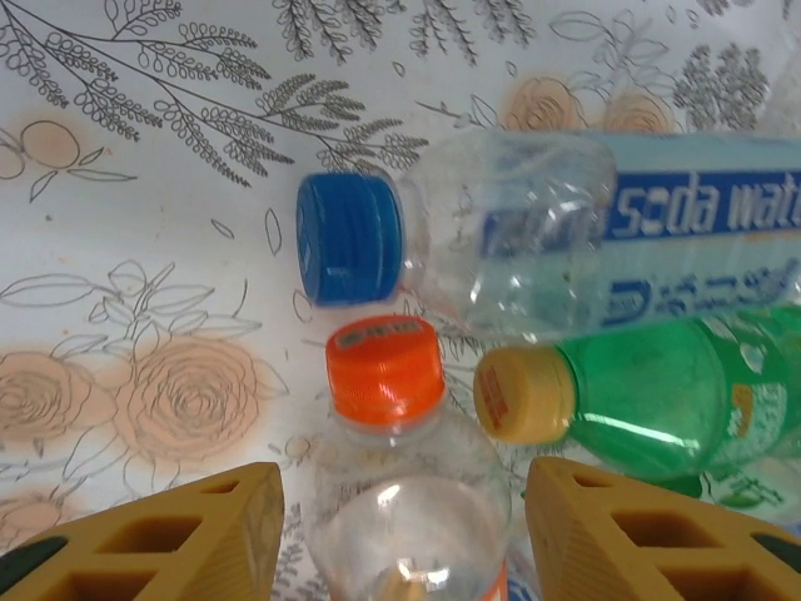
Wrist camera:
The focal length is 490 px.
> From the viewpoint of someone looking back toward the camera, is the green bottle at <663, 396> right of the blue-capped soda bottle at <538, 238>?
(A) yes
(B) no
(B)
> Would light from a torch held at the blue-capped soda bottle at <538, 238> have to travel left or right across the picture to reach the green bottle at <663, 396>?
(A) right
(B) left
(A)
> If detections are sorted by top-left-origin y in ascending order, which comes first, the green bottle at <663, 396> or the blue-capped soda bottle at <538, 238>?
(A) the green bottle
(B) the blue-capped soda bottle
(B)
